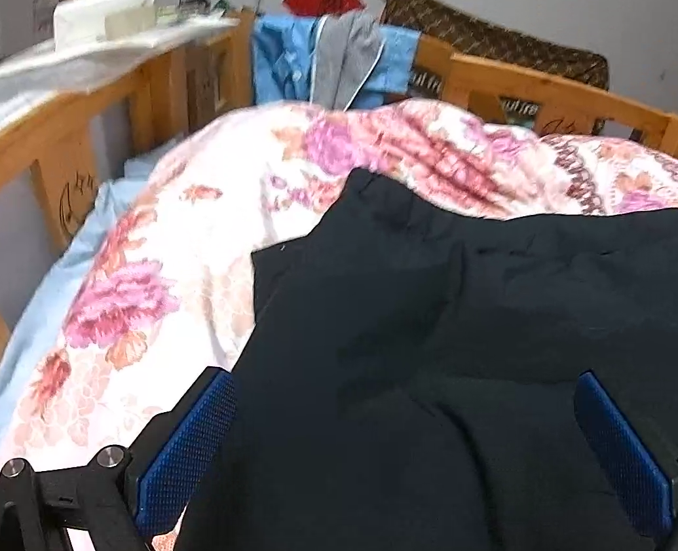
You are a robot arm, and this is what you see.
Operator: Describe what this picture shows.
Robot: A gripper with blue pads reaches toward a black cloth spread over a pink and white floral quilt on a wooden-railed bed, with blue and grey fabric hanging over the rail behind.
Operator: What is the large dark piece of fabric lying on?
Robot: It is lying on a bed covered with a floral quilt.
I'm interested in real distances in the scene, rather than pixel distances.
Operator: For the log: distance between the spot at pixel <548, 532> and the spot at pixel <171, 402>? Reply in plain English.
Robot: Measured in 3D, the distance from the spot at pixel <548, 532> to the spot at pixel <171, 402> is 21.9 cm.
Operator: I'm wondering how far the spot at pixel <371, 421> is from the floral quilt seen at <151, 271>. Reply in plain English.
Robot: The 3D distance between the floral quilt seen at <151, 271> and the spot at pixel <371, 421> comes to 24.2 cm.
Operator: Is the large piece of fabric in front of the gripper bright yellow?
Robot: No, the large piece of fabric in front of the gripper is black.
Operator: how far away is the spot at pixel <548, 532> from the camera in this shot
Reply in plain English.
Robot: The distance from the camera to the spot at pixel <548, 532> is 11.8 cm.
